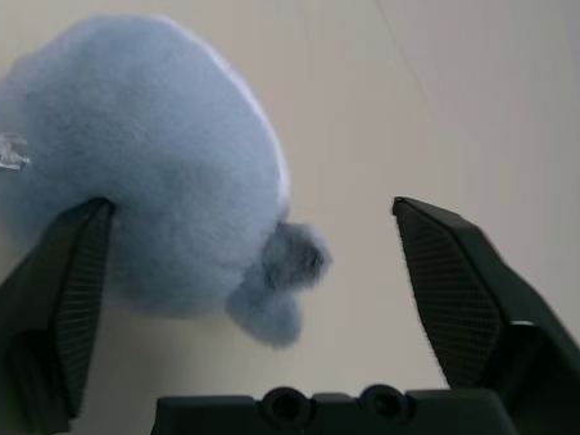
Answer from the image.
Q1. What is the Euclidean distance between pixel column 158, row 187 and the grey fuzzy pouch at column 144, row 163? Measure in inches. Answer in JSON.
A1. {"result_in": 0.3}

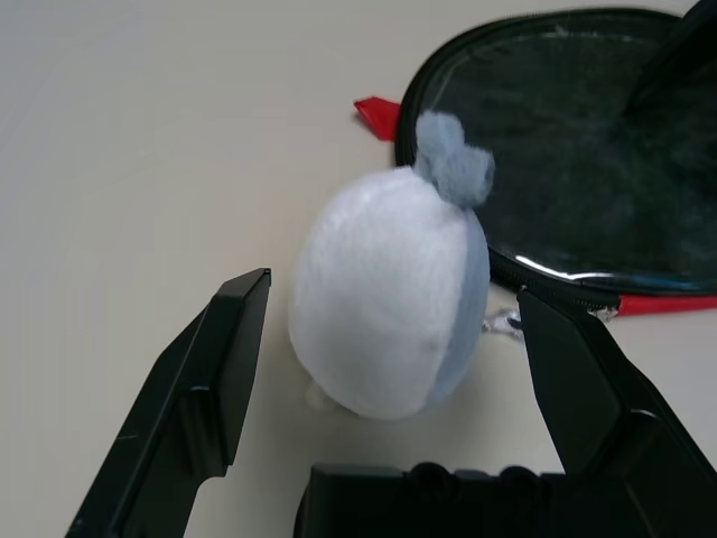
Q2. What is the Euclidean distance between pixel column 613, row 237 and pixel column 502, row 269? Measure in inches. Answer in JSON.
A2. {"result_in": 2.1}

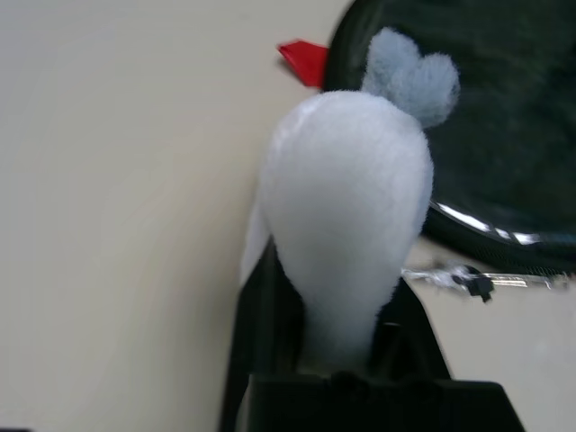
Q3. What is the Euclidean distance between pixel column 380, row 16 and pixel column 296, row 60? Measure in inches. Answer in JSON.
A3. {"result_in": 2.1}

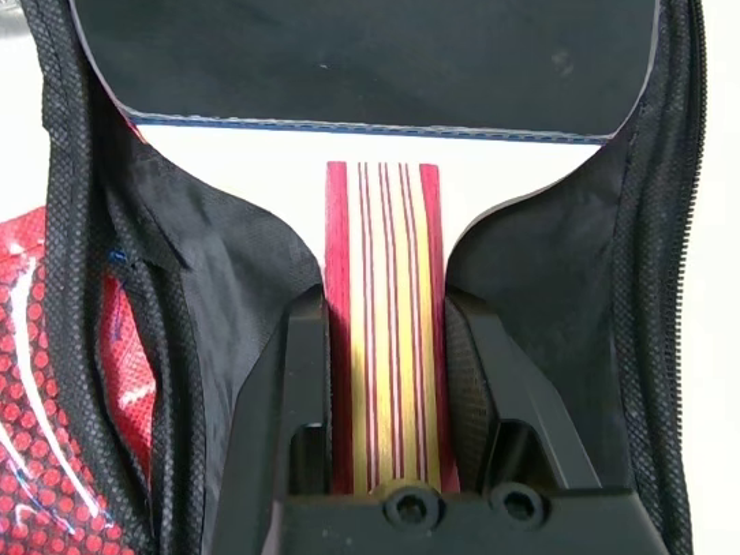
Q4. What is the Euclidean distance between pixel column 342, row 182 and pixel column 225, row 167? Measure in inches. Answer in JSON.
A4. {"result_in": 1.2}

